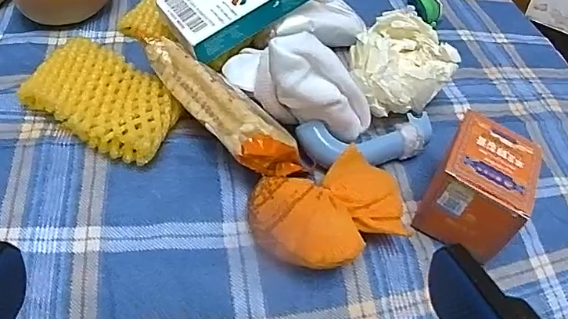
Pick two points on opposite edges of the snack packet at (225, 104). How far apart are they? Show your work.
True size ~ 2.2 cm
Edge pixels: (204, 126), (239, 91)
Apparent size = sqrt((239 - 204)**2 + (126 - 91)**2) = 49 px
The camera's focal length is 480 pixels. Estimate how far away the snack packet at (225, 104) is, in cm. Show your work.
Distance from the camera = focal length * true size / apparent size = 480 * 2.2 / 49 = 21.6 cm
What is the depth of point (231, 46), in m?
0.27
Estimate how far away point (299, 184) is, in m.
0.20
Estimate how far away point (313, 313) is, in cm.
18.0
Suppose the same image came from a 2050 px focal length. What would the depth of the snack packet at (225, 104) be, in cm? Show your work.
Distance from the camera = focal length * true size / apparent size = 2050 * 2.2 / 49 = 92.0 cm
